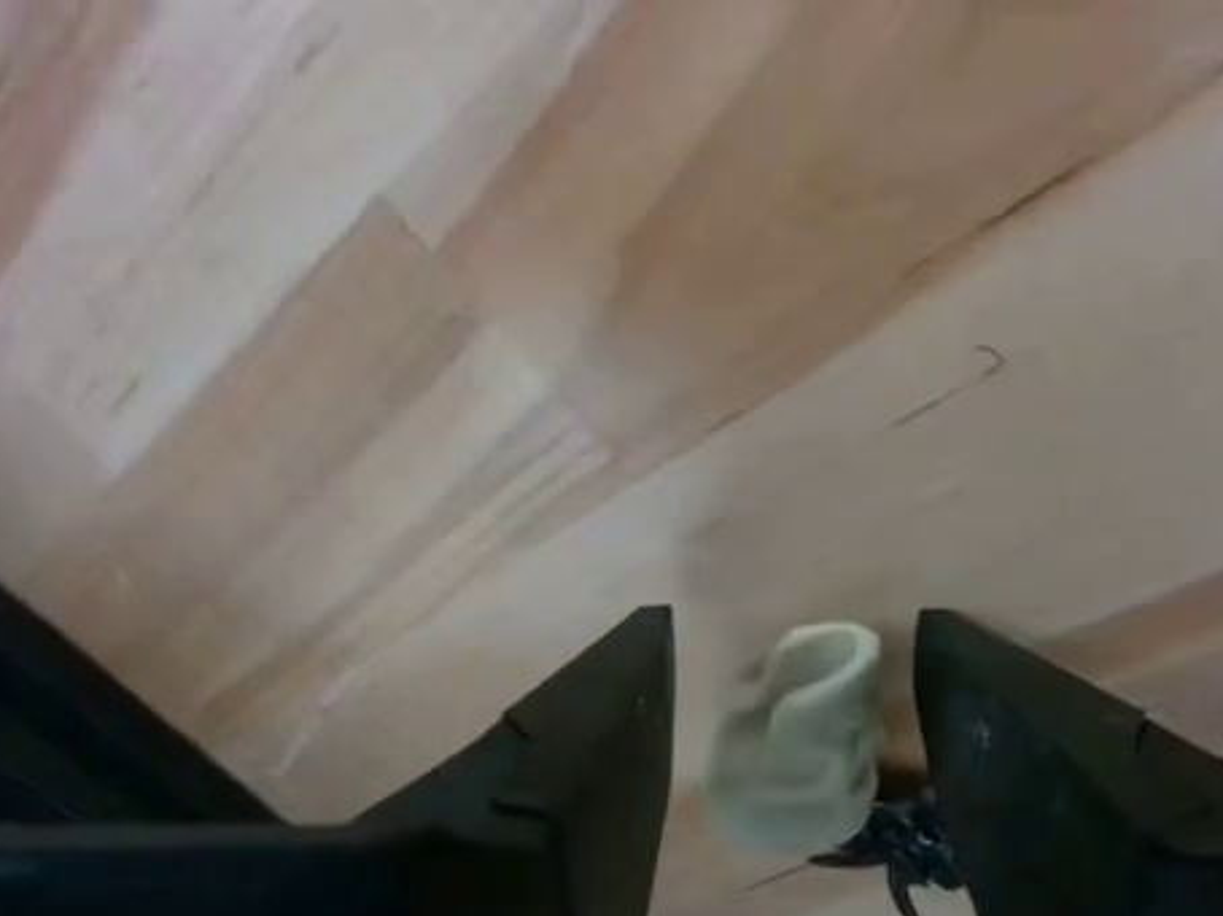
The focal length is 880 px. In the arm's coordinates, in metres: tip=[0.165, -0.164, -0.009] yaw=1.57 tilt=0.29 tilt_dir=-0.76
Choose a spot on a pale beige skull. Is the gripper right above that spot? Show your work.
Pale beige skull: at (798, 734)
Going straight down, the gripper lands at: (800, 638)
Gap right in the picture ≈ 0.001 m
Gap up in the picture ≈ -0.010 m
Picture right, in the arm's axes = (cos(yaw), sin(yaw)) = (cos(1.57), sin(1.57)) = (0.001, 1.000)
Picture up, in the arm's axes = (-sin(yaw), cos(yaw)) = (-1.000, 0.001)
Move = gap right × picture right + gap up × picture up = 0.001 × (0.001, 1.000) + (-0.010) × (-1.000, 0.001) = (0.010, 0.001) m
Goal = tip + move = (0.165, -0.164) + (0.010, 0.001) = (0.175, -0.163) m
Distance to move = √(0.010² + 0.001²) = 0.010 m
Lined up (within 0.02 m)? 0.010 < 0.02, so yes
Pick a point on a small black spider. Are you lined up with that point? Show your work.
Small black spider: at (906, 841)
Going straight down, the gripper lands at: (800, 638)
Gap right in the picture ≈ 0.017 m
Gap up in the picture ≈ -0.032 m
Picture right, in the arm's axes = (cos(yaw), sin(yaw)) = (cos(1.57), sin(1.57)) = (0.001, 1.000)
Picture up, in the arm's axes = (-sin(yaw), cos(yaw)) = (-1.000, 0.001)
Move = gap right × picture right + gap up × picture up = 0.017 × (0.001, 1.000) + (-0.032) × (-1.000, 0.001) = (0.032, 0.017) m
Goal = tip + move = (0.165, -0.164) + (0.032, 0.017) = (0.197, -0.147) m
Distance to move = √(0.032² + 0.017²) = 0.036 m
Lined up (within 0.02 m)? 0.036 ≥ 0.02, so no
